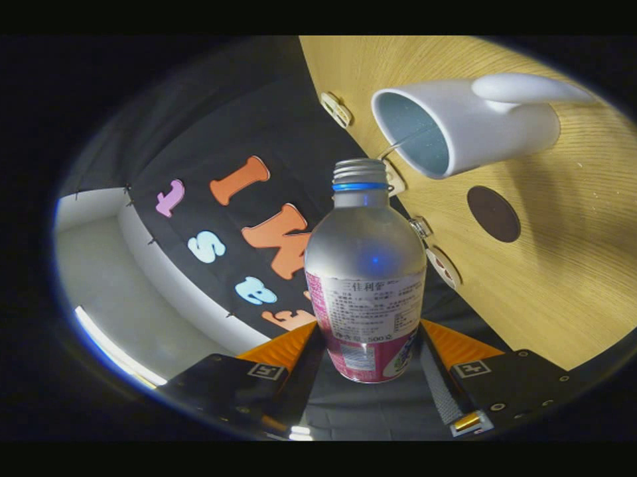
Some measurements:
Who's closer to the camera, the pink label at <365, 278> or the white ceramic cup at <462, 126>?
That's the white ceramic cup.

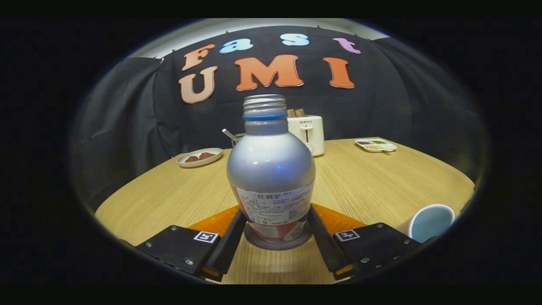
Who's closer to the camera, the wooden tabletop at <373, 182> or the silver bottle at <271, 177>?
That's the silver bottle.

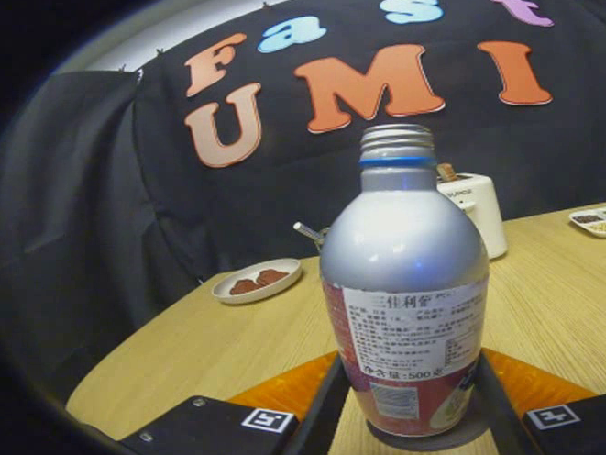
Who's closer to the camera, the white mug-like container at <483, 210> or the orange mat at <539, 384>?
That's the orange mat.

